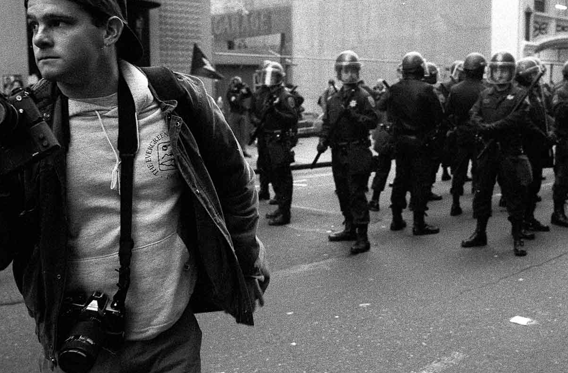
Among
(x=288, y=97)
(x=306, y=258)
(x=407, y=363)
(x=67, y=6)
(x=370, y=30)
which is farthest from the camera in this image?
(x=370, y=30)

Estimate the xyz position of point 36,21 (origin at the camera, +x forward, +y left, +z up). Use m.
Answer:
(1.92, 0.63, 0.42)

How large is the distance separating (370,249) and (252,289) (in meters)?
5.33

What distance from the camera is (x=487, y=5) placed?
90.8ft

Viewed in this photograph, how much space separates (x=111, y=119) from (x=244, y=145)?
646 inches

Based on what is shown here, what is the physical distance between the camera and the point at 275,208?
10.3 m

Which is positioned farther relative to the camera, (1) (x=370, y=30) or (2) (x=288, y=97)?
(1) (x=370, y=30)

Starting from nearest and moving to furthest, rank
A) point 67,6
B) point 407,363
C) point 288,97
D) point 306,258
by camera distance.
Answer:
point 67,6
point 407,363
point 306,258
point 288,97

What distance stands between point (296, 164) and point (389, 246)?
7392 millimetres

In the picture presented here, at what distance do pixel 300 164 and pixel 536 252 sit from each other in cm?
843

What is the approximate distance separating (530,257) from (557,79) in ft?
79.4

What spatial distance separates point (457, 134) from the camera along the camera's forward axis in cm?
991

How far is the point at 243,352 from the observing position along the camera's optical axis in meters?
4.55

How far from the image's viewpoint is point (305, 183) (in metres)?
12.9

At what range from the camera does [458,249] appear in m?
7.39

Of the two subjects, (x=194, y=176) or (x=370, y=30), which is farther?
(x=370, y=30)

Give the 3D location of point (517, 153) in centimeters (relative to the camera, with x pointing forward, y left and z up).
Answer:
(735, -242, 35)

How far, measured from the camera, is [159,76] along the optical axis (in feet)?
6.95

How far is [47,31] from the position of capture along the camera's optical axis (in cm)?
189

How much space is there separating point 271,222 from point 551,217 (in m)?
3.48

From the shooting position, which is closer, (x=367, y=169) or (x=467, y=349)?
(x=467, y=349)

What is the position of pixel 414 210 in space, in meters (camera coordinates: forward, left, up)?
(8.30, -1.52, -0.28)

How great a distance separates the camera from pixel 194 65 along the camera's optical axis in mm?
15409
